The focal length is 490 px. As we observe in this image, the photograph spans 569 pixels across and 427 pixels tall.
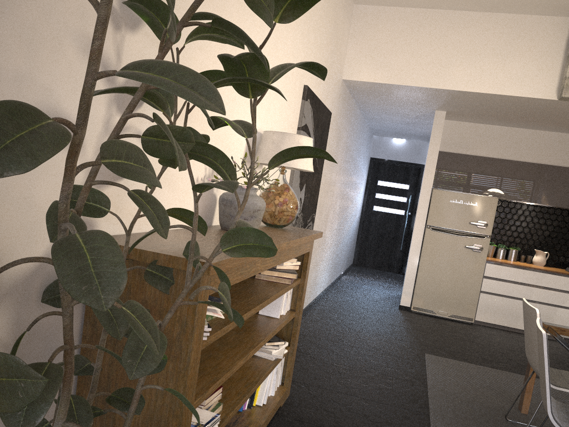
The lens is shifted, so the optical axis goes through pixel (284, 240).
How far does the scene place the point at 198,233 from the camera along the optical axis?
2.19 metres

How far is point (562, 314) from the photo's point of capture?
20.8ft

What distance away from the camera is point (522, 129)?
6854mm

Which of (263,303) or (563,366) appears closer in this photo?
(263,303)

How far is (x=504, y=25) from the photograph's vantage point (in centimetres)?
513

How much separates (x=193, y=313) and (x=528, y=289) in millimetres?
5975

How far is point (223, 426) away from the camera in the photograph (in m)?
2.17

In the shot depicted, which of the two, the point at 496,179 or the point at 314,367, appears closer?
the point at 314,367

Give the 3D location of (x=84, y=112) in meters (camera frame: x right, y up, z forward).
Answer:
(-0.26, 0.17, 0.64)

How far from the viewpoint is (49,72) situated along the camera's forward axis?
1.35 metres

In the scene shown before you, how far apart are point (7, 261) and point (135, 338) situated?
50 cm

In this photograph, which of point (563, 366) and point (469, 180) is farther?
point (469, 180)

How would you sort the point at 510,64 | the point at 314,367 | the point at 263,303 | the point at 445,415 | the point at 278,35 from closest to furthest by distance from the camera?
the point at 263,303 → the point at 278,35 → the point at 445,415 → the point at 314,367 → the point at 510,64

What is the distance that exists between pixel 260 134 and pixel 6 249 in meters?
2.07

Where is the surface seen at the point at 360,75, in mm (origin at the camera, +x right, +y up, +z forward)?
(859, 1856, 5529)

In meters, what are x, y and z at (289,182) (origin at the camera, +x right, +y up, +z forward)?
(0.04, 0.48, 4.09)

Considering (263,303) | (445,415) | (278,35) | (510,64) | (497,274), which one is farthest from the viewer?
(497,274)

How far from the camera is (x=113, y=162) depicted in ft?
2.44

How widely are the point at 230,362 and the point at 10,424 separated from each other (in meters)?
1.56

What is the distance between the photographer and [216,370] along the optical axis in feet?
6.95

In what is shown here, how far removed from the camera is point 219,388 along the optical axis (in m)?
2.25

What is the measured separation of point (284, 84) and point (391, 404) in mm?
2419

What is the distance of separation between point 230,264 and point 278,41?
2061 mm
